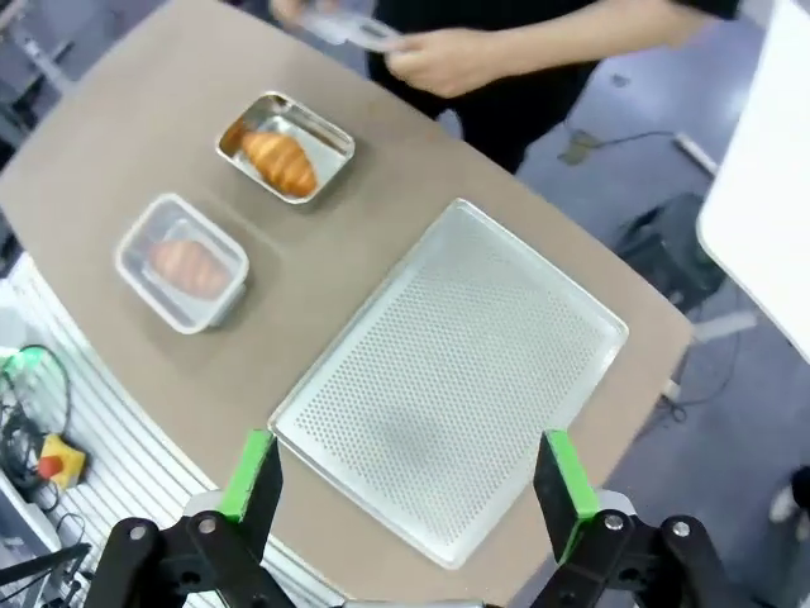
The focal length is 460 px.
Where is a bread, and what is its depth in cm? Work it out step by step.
Position in the image: (280, 160)
Edge pixels: (262, 176), (301, 145)
Apparent span = √((301 − 262)² + (176 − 145)²) = 50 px
True span ≈ 6.9 cm
Depth = focal length × true span ÷ apparent span = 460 × 6.9 ÷ 50 = 63.5 cm
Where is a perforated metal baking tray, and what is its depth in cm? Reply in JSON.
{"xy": [443, 381], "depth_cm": 57.9}
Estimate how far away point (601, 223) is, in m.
1.597
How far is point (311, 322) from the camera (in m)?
0.593
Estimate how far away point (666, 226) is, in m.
1.131
